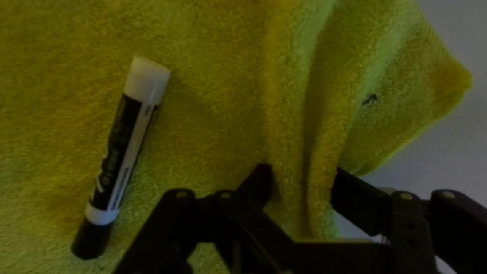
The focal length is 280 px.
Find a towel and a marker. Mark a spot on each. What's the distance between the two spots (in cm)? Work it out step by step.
Towel: at (313, 81), depth ≈ 14.1 cm
Marker: at (147, 78), depth ≈ 13.3 cm
Offset in the image plane ≈ 8.1 cm
Depth offset = 14.1 - 13.3 = 0.8 cm
Distance = √(offset in the image plane² + depth offset²) = √(8.1² + 0.8²) = 8.1 cm
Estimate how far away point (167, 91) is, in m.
0.146
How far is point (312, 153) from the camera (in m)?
0.147
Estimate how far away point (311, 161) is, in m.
0.146
